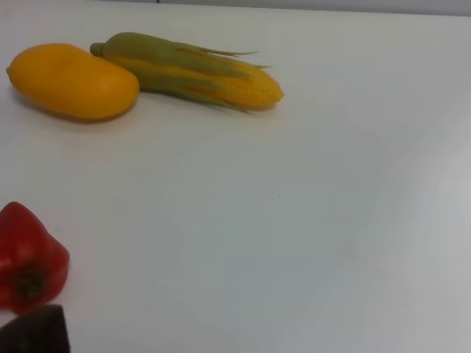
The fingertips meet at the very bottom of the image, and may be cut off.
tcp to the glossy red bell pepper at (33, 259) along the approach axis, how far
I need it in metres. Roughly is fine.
0.21 metres

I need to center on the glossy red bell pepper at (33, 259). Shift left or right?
left

